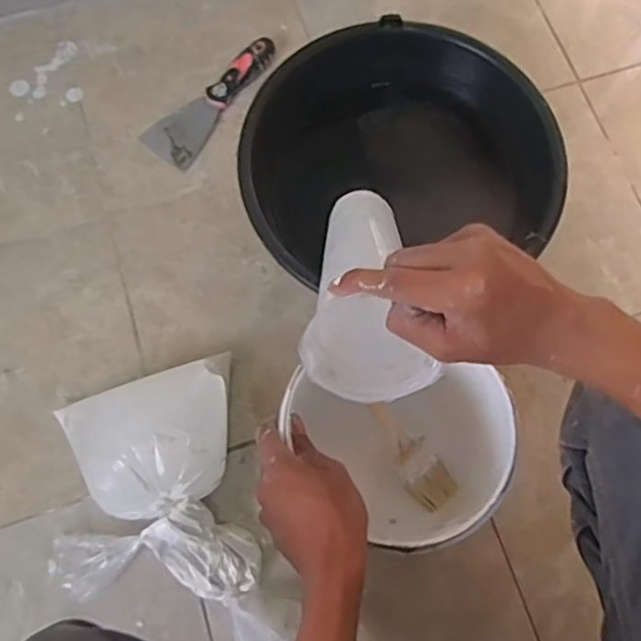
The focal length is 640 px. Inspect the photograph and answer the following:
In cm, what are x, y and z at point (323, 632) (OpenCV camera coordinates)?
(0.2, 18.4, 38.5)

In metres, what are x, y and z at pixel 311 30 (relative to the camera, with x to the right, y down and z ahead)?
(-0.011, -0.367, 0.808)

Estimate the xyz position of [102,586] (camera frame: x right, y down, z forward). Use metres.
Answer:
(-0.202, 0.245, 0.606)

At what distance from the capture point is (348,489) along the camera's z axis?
0.47 metres

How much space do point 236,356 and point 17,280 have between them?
10.09 inches

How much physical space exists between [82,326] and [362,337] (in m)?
0.38

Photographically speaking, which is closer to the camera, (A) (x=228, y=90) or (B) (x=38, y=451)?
(B) (x=38, y=451)

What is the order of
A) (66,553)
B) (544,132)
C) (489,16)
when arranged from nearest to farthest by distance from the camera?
(544,132) → (66,553) → (489,16)

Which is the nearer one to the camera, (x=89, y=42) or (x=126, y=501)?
(x=126, y=501)

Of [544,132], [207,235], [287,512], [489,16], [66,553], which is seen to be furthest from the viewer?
[489,16]

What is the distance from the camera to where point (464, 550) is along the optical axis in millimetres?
637

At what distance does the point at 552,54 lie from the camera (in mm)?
784

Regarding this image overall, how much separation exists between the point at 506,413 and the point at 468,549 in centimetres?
20.5

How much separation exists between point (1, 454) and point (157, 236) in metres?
0.28

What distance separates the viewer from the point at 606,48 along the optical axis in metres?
0.78

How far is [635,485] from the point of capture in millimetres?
378

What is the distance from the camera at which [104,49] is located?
796 mm

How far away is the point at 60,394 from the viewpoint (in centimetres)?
67.9

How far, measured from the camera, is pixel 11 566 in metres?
0.63

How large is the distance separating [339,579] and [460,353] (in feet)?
0.54

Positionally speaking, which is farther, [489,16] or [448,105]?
[489,16]

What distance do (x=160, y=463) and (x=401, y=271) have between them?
0.32m

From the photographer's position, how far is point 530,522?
0.65 m
